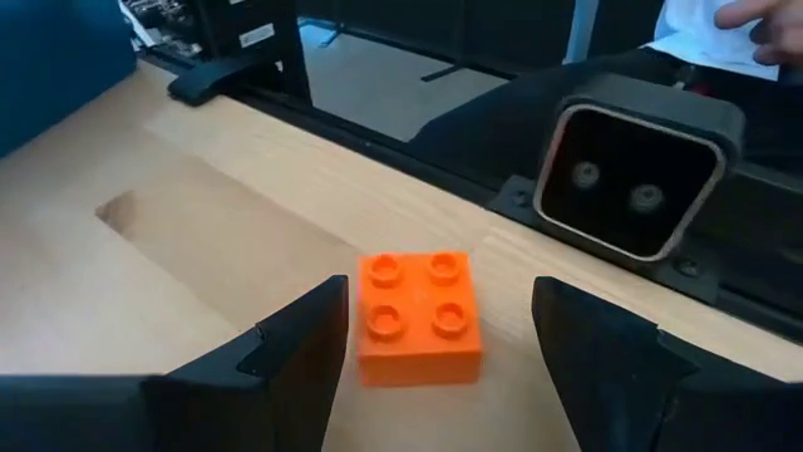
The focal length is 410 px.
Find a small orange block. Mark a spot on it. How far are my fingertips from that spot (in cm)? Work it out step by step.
Where the fingertips would meet: pixel (442, 301), depth ≈ 11.0 cm
Small orange block: pixel (419, 345), depth ≈ 10.0 cm
Ahead = object depth − fingertip depth = 10.0 − 11.0 = -1.0 cm
Right of the fingertips ≈ -0.6 cm
Down from the fingertips ≈ 0.9 cm
Distance = √(ahead² + right² + down²) = √((-1.0)² + (-0.6)² + 0.9²) = 1.5 cm
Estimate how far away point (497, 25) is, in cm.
177.2
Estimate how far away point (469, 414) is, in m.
0.106
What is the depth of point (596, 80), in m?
0.123
